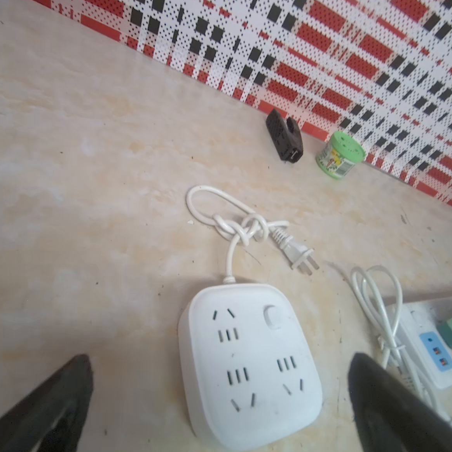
Should you shift left or right to be lined up with the blue socket block @ <438, 351>?
=> right
What is the depth gap between the gripper fingertips and the blue socket block @ <438, 351>, along the approach direction only in m? Leave out the unit.
=> 0.125
